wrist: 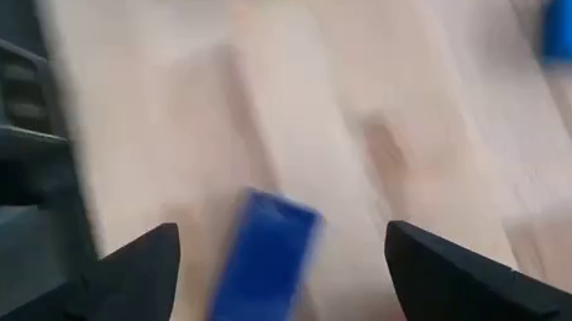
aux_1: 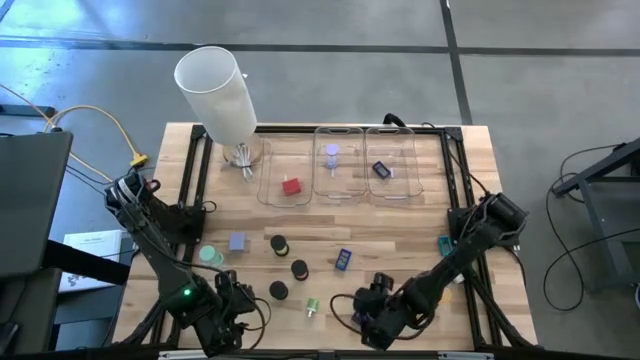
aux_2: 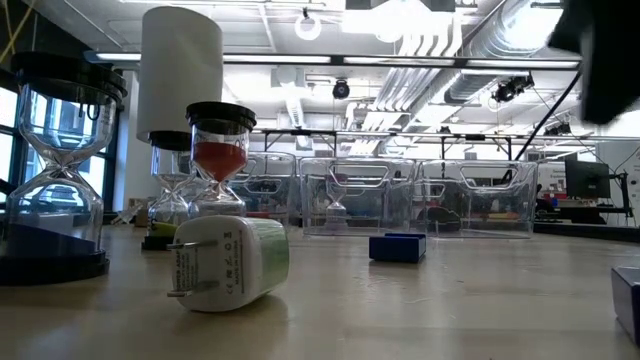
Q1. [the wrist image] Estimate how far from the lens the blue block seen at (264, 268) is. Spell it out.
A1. seven inches

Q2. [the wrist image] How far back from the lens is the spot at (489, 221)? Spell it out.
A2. seven inches

